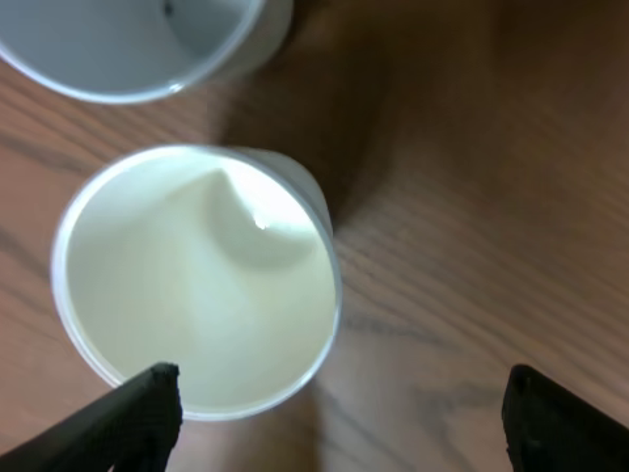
The image puts the spot at (x=190, y=95) at a depth of 0.178 m.
The camera is separated from the spot at (x=391, y=261) by 0.191 m.
In the real scene, the spot at (x=561, y=371) and the spot at (x=612, y=114) are separated by 0.120 m, point to point.
Measured in 3D, the distance from the spot at (x=190, y=95) to the spot at (x=71, y=110) is 0.053 m.
From the spot at (x=95, y=137) to the spot at (x=561, y=316) it is 0.224 m.
The spot at (x=95, y=137) lies at roughly 0.187 m from the camera.
Checking the spot at (x=561, y=316) against the spot at (x=612, y=114), the one with less depth is the spot at (x=612, y=114).
